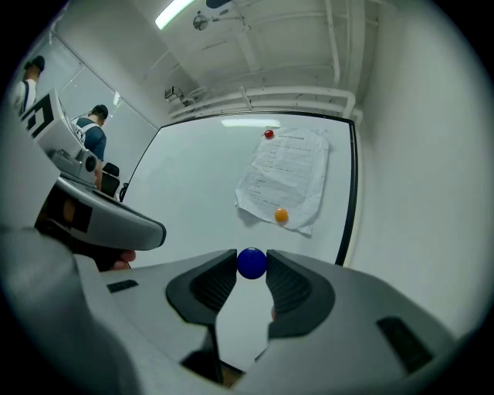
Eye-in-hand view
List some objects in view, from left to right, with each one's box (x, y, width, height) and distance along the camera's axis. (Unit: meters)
whiteboard: [124, 113, 232, 257]; 0.403 m
white paper sheet: [235, 128, 94, 107]; 0.296 m
orange round magnet: [275, 208, 13, 14]; 0.259 m

